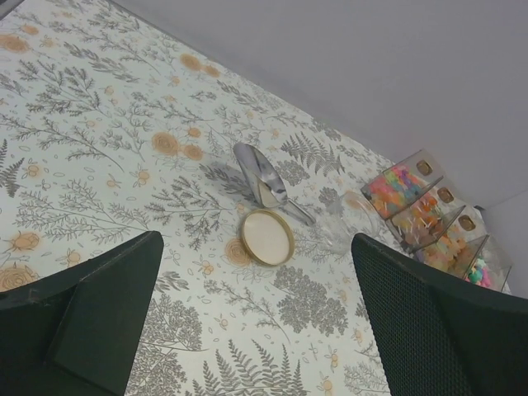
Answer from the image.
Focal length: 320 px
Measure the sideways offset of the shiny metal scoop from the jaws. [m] It comes to 0.013 metres right.
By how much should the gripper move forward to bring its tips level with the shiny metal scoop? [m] 0.224 metres forward.
